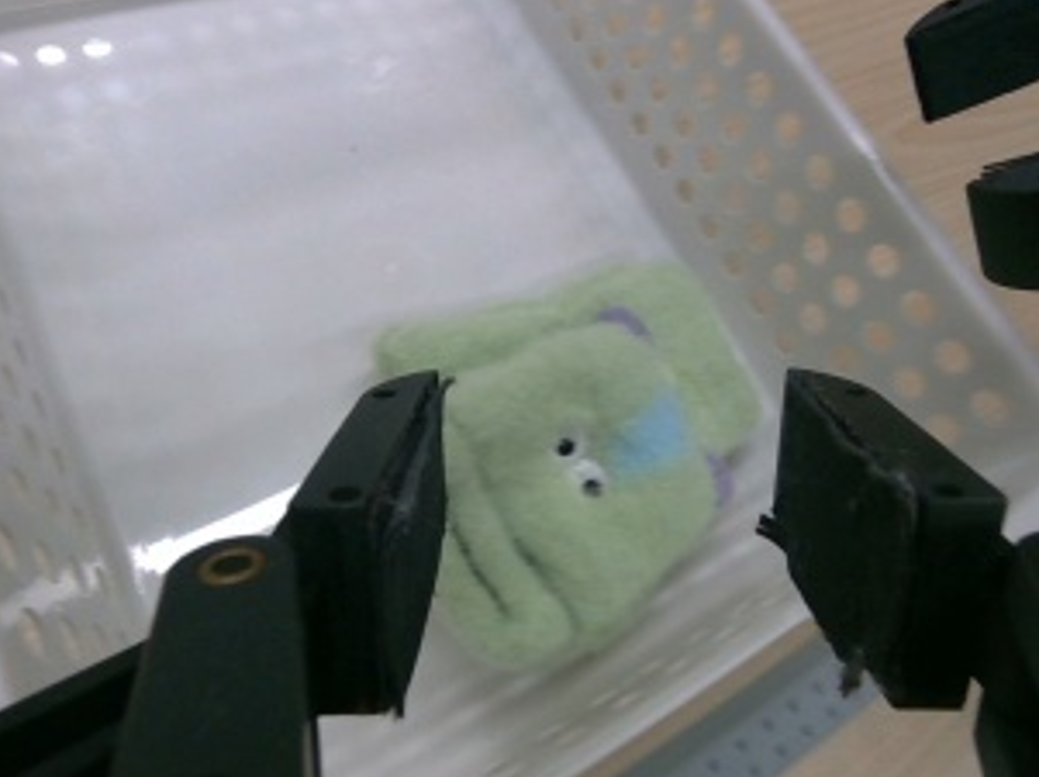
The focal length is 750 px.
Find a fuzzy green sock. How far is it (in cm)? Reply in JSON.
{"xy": [602, 405], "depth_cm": 17.3}
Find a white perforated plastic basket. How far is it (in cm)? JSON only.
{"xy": [188, 164], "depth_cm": 23.1}
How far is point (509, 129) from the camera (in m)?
0.270
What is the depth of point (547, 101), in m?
0.279
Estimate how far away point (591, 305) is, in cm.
20.0
